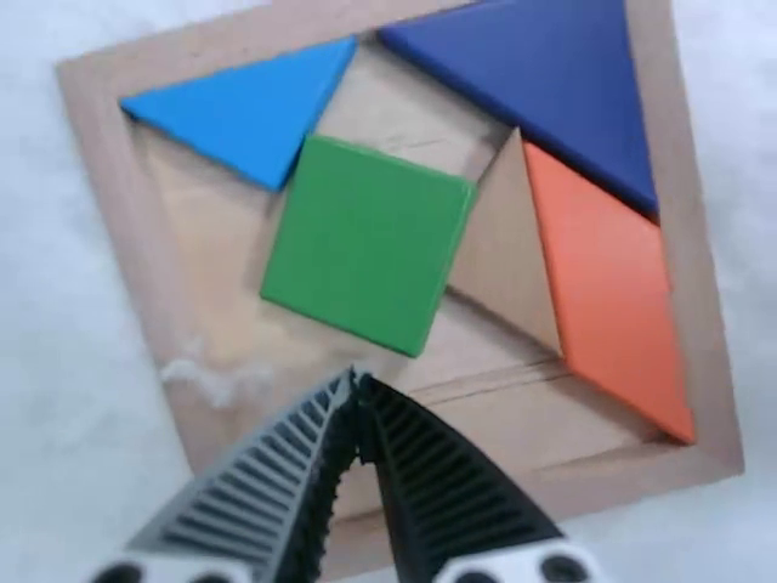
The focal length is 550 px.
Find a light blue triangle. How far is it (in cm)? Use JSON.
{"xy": [249, 109], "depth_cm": 10.8}
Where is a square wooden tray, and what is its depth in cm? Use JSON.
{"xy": [128, 244], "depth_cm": 11.5}
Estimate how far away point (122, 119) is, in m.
0.11
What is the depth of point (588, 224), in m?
0.12
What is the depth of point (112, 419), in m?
0.12
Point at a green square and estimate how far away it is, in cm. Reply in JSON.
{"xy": [366, 244], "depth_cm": 11.3}
